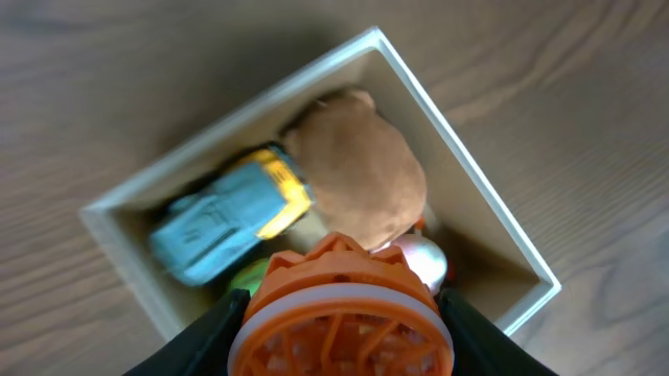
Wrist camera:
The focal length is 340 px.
(1) How far is point x=551, y=188 from point x=421, y=307? (Unit: centimetres)
Solution: 30.1 centimeters
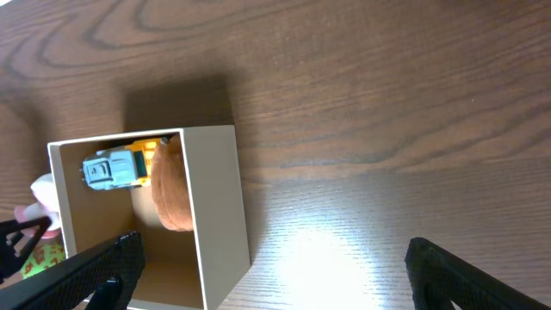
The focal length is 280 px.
(2) How far is point x=531, y=33 from point x=436, y=294? (Unit: centimetres)
Solution: 28.0 centimeters
